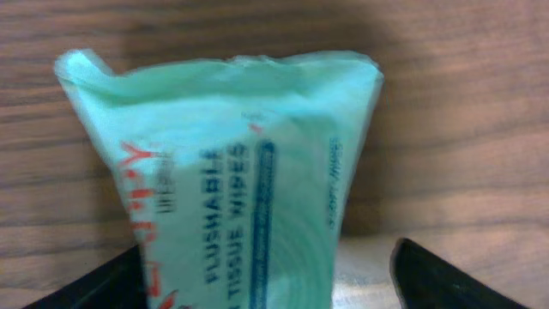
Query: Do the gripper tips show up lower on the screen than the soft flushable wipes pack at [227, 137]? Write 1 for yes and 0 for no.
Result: 1
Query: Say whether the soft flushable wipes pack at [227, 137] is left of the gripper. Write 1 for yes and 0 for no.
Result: 1
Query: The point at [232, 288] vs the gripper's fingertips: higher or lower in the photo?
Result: lower
